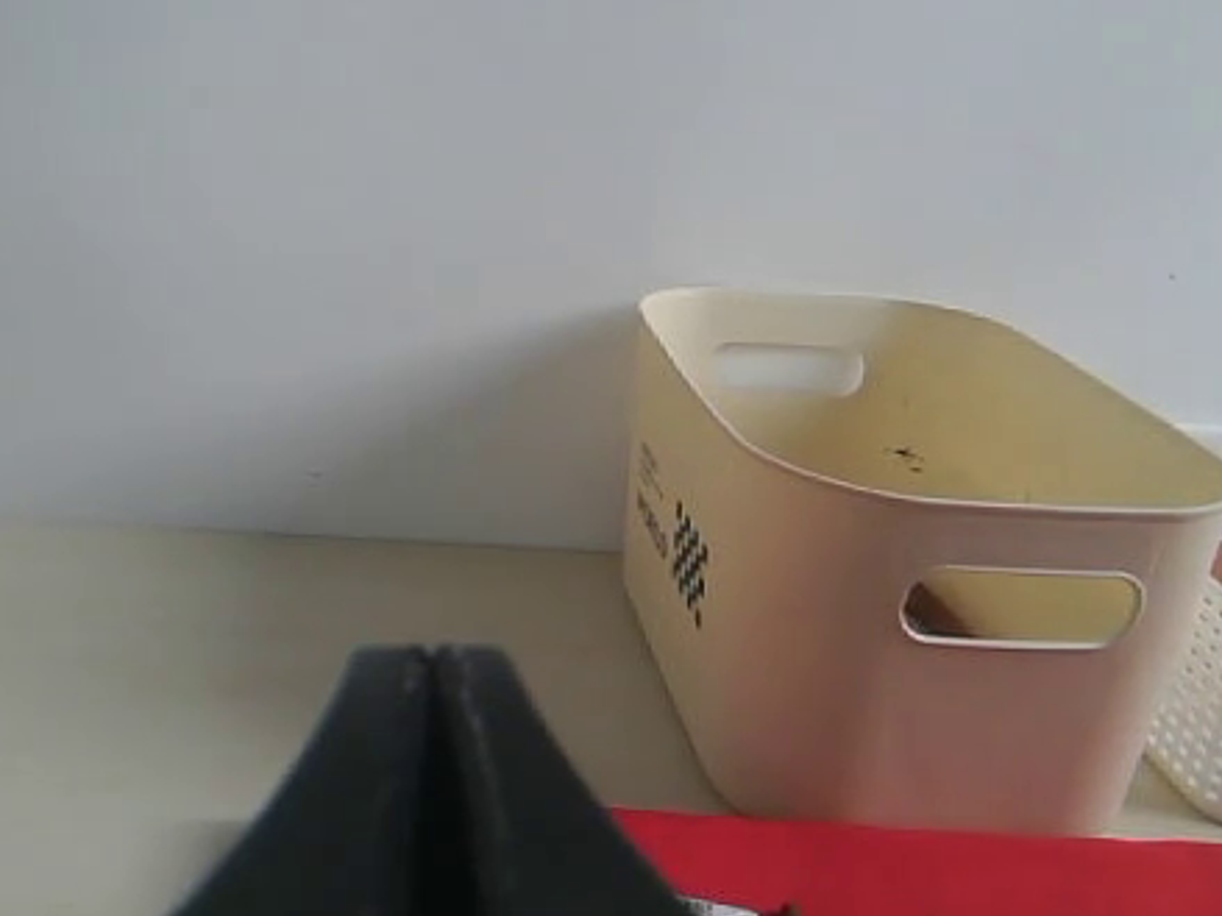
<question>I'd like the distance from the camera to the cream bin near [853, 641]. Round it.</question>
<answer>~18 inches</answer>
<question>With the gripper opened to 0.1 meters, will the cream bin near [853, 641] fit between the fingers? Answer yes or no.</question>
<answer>no</answer>
